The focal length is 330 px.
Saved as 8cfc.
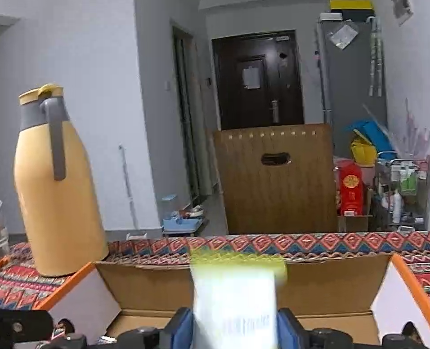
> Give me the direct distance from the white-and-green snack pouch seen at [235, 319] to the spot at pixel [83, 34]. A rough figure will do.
The straight-line distance between the white-and-green snack pouch seen at [235, 319] and the spot at pixel [83, 34] is 3.2 metres.
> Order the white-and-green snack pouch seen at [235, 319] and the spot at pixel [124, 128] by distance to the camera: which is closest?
Of the spot at pixel [124, 128] and the white-and-green snack pouch seen at [235, 319], the one nearer the lens is the white-and-green snack pouch seen at [235, 319].
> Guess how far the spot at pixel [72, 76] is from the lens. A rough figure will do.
The range from the camera to the spot at pixel [72, 76] is 2.8 metres.
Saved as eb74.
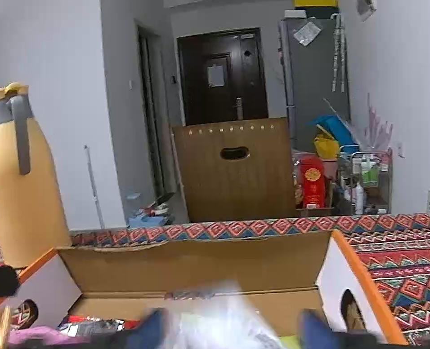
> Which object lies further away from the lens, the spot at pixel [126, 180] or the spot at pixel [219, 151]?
Between the spot at pixel [126, 180] and the spot at pixel [219, 151], the greater distance from the camera belongs to the spot at pixel [126, 180].
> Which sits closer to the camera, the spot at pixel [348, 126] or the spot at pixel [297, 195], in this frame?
Between the spot at pixel [348, 126] and the spot at pixel [297, 195], the one closer to the camera is the spot at pixel [297, 195].
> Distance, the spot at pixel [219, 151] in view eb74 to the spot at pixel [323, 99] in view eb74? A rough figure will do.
The spot at pixel [219, 151] in view eb74 and the spot at pixel [323, 99] in view eb74 are 2.0 metres apart.
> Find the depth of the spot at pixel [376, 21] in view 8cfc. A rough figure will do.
The spot at pixel [376, 21] in view 8cfc appears at a camera distance of 2.5 metres.
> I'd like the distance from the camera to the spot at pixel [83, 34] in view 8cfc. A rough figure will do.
Looking through the camera, the spot at pixel [83, 34] in view 8cfc is about 2.7 metres away.
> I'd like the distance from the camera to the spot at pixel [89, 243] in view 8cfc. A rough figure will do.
In camera coordinates, the spot at pixel [89, 243] in view 8cfc has a depth of 0.5 metres.
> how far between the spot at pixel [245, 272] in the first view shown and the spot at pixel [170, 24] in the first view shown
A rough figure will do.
The spot at pixel [245, 272] in the first view shown and the spot at pixel [170, 24] in the first view shown sit about 3.6 metres from each other.
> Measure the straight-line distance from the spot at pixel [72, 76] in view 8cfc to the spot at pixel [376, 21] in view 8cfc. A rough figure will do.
The distance of the spot at pixel [72, 76] in view 8cfc from the spot at pixel [376, 21] in view 8cfc is about 2.7 metres.
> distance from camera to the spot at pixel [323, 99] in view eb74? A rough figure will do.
The distance between the camera and the spot at pixel [323, 99] in view eb74 comes out to 2.8 metres.
